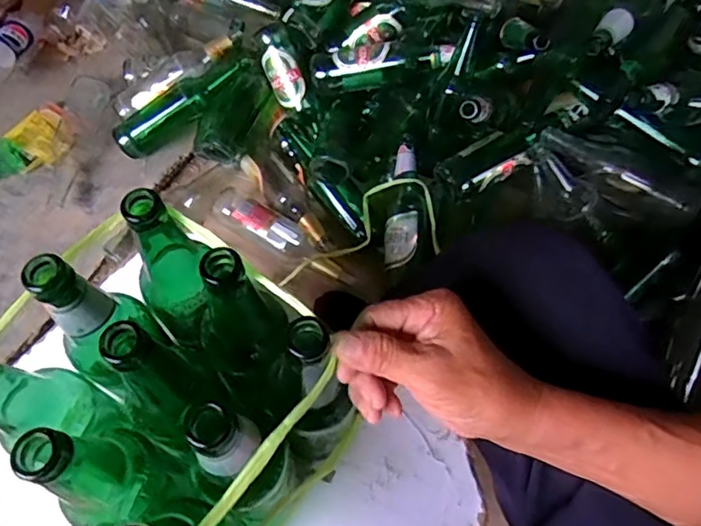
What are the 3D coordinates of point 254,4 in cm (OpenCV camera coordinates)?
(-18.0, -48.2, 101.6)

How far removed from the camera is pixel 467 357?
1.107 ft

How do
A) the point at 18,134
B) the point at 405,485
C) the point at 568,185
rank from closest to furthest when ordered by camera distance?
the point at 405,485 → the point at 568,185 → the point at 18,134

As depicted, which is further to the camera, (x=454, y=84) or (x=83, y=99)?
(x=83, y=99)

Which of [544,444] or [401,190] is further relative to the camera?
[401,190]

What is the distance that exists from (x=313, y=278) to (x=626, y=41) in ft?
1.818

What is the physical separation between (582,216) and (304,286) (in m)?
0.429

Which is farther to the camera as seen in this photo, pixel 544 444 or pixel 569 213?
pixel 569 213

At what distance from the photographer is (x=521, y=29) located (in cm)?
77.2

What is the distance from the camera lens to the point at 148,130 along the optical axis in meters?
0.915

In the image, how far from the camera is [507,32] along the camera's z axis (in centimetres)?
78.9

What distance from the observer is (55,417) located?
0.370 m

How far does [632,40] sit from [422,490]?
24.64 inches

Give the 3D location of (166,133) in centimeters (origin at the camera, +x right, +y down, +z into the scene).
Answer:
(-31.2, -22.0, 92.4)

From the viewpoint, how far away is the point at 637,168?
809 mm

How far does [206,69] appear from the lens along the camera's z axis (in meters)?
0.950

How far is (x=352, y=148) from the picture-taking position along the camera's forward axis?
3.260 feet

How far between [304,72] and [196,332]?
23.14 inches

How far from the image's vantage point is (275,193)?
3.095 ft

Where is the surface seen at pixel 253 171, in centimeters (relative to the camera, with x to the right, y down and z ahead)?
(-16.5, -15.6, 93.7)

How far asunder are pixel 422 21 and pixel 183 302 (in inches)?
30.79

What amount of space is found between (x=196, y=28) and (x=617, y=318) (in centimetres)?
93.6

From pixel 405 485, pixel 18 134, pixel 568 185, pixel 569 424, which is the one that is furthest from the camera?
pixel 18 134
